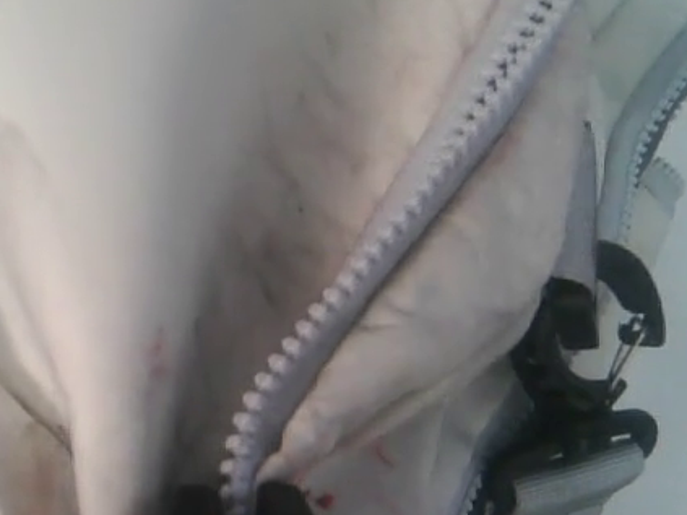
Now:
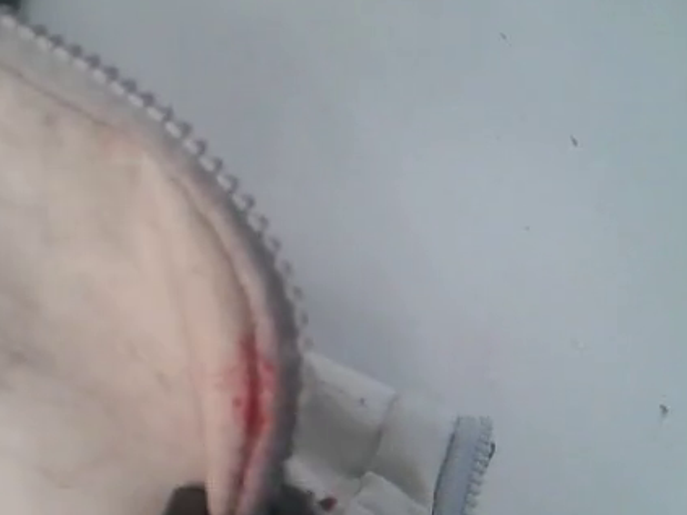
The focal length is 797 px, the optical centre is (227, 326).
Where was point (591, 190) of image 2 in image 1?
out of view
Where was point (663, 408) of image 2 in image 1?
out of view
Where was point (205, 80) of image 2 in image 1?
out of view
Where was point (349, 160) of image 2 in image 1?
out of view
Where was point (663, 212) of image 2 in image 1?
out of view
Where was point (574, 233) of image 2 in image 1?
out of view
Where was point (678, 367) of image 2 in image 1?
out of view
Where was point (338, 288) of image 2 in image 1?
out of view
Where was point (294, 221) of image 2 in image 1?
out of view
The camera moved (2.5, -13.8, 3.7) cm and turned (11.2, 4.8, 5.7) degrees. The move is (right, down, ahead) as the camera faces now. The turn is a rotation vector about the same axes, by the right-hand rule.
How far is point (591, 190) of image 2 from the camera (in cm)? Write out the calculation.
Match in image 1: out of view, so can't triangulate
Estimated depth ≈ 35.1 cm
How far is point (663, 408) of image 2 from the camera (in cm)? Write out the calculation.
Match in image 1: out of view, so can't triangulate
Estimated depth ≈ 33.9 cm
